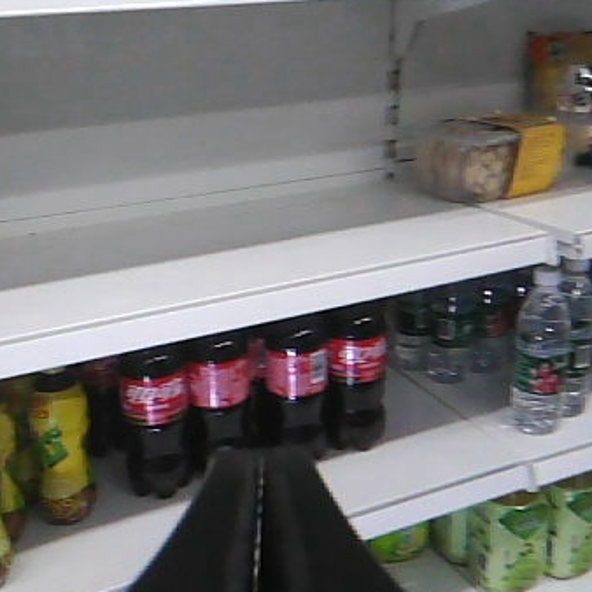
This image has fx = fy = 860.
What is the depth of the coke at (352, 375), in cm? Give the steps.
Actual size ~ 6.9 cm
Opposite edges: (330, 375), (385, 376)
Size in pixels = sqrt((385 - 330)**2 + (376 - 375)**2) = 55 px
Depth = focal length * actual size / size in pixels = 860 * 6.9 / 55 = 107.9 cm
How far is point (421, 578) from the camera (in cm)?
126.3
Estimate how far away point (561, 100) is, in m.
1.271
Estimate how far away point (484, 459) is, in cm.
110.4
